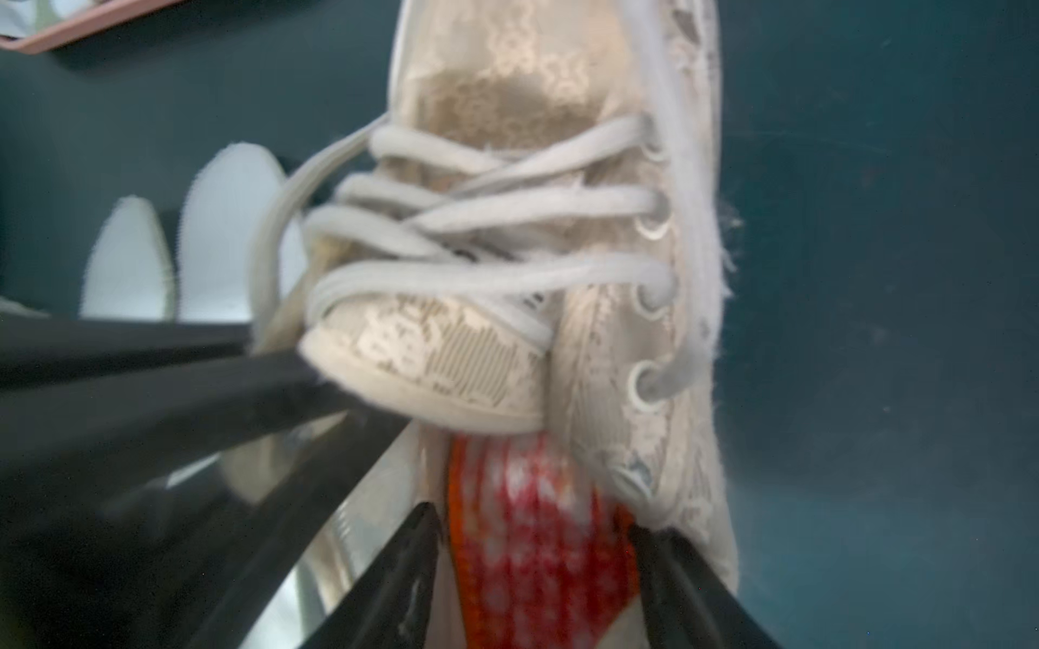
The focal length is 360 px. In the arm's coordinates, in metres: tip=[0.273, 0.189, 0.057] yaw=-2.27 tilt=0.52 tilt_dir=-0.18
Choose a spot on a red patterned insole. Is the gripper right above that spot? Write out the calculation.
Red patterned insole: pixel (539, 534)
Going straight down, the gripper lands at: (526, 526)
Error right in the picture ≈ 0.005 m
Error up in the picture ≈ 0.003 m
Picture right, in the arm's axes = (cos(yaw), sin(yaw)) = (cos(-2.27), sin(-2.27)) = (-0.644, -0.765)
Picture up, in the arm's axes = (-sin(yaw), cos(yaw)) = (0.765, -0.644)
Move = error right · picture right + error up · picture up = 0.005 · (-0.644, -0.765) + 0.003 · (0.765, -0.644) = (-0.001, -0.006) m
New position = tip + move = (0.273, 0.189) + (-0.001, -0.006) = (0.272, 0.183) m
Distance to move = √((-0.001)² + (-0.006)²) = 0.006 m
Lined up (within 0.02 m)? 0.006 < 0.02, so yes
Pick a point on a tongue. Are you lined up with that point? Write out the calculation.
Tongue: pixel (428, 366)
Going straight down, the gripper lands at: (526, 526)
Error right in the picture ≈ -0.010 m
Error up in the picture ≈ 0.043 m
Picture right, in the arm's axes = (cos(yaw), sin(yaw)) = (cos(-2.27), sin(-2.27)) = (-0.644, -0.765)
Picture up, in the arm's axes = (-sin(yaw), cos(yaw)) = (0.765, -0.644)
Move = error right · picture right + error up · picture up = -0.010 · (-0.644, -0.765) + 0.043 · (0.765, -0.644) = (0.039, -0.020) m
New position = tip + move = (0.273, 0.189) + (0.039, -0.020) = (0.312, 0.169) m
Distance to move = √(0.039² + (-0.020)²) = 0.044 m
Lined up (within 0.02 m)? 0.044 ≥ 0.02, so no
